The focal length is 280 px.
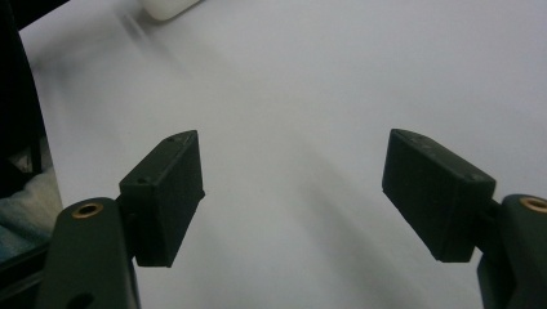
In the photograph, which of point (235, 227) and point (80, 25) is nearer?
point (235, 227)

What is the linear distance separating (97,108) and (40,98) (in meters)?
0.10

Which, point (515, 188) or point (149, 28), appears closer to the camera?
point (515, 188)

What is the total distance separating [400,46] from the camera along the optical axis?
0.695ft

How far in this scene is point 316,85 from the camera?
8.35 inches

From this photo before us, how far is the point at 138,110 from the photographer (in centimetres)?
25.2

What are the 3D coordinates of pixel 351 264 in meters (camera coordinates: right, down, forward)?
(0.039, 0.055, 0.138)

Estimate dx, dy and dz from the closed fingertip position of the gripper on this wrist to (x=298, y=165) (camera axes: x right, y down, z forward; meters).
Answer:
(0.007, 0.001, 0.066)

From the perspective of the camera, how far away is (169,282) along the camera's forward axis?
15.8 cm

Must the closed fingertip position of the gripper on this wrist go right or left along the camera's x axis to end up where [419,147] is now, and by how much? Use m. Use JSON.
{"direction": "right", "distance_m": 0.036}

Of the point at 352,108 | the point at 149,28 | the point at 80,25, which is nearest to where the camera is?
the point at 352,108

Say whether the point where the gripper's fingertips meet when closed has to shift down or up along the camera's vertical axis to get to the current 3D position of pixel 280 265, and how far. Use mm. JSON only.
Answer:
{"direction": "down", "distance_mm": 52}

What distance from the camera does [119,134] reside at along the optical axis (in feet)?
0.79

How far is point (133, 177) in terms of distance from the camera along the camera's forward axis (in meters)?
0.07

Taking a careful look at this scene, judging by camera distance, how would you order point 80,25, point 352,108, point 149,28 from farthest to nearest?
point 80,25
point 149,28
point 352,108

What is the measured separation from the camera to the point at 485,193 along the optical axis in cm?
6.9

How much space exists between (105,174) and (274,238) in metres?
0.15

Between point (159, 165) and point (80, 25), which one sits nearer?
point (159, 165)

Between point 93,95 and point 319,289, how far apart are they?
28.2 centimetres

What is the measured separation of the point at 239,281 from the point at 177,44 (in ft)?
0.82

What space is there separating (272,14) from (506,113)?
214 millimetres

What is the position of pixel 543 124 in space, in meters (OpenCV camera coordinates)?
(0.148, -0.016, 0.152)

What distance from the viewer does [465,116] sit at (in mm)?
167

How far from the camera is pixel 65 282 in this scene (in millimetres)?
51

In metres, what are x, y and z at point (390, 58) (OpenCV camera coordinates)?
(0.087, -0.071, 0.208)

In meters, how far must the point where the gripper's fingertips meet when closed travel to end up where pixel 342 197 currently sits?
0.06

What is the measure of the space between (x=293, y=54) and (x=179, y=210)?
190 mm
